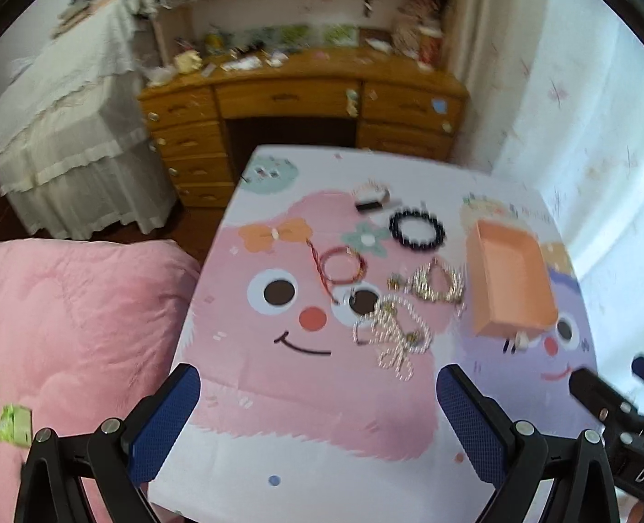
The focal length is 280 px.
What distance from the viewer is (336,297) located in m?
0.364

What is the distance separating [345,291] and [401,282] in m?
0.079

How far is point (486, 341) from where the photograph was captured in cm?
32.3

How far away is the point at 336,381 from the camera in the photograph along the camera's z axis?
0.991 ft

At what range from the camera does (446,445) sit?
9.88 inches

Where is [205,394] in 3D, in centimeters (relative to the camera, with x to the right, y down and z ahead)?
(-14.0, 15.6, 28.9)

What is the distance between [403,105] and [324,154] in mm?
456

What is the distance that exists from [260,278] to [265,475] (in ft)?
0.836

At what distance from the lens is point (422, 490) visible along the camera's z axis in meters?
0.221

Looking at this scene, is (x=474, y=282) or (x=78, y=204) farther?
(x=78, y=204)

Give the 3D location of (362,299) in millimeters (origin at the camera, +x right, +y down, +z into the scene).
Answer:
(53, 49, 362)

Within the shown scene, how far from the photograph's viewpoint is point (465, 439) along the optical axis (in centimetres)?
7.6

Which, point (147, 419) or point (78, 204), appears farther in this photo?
point (78, 204)

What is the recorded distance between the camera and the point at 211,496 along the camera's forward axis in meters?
0.216

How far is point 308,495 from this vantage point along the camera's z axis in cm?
22.4

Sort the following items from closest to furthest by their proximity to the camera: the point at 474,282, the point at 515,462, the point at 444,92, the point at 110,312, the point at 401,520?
the point at 515,462 < the point at 401,520 < the point at 474,282 < the point at 110,312 < the point at 444,92

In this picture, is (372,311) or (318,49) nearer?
(372,311)

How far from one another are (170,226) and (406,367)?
4.420 ft

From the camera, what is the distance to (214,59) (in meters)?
0.922

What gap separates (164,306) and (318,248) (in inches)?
14.42

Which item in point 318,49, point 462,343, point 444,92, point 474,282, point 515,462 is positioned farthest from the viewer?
point 318,49

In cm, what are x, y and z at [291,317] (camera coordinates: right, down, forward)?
(-3.8, 7.0, 34.9)

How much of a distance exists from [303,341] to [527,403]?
1.048 feet
